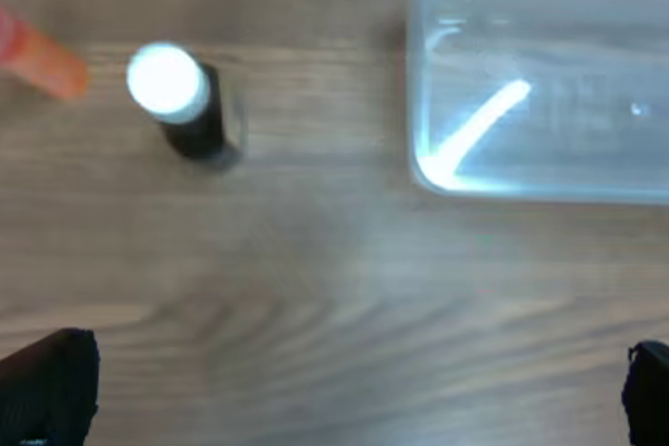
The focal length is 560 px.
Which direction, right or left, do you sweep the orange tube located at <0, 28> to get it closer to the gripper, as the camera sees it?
Right
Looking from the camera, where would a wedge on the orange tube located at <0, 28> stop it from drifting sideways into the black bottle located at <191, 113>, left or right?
Right
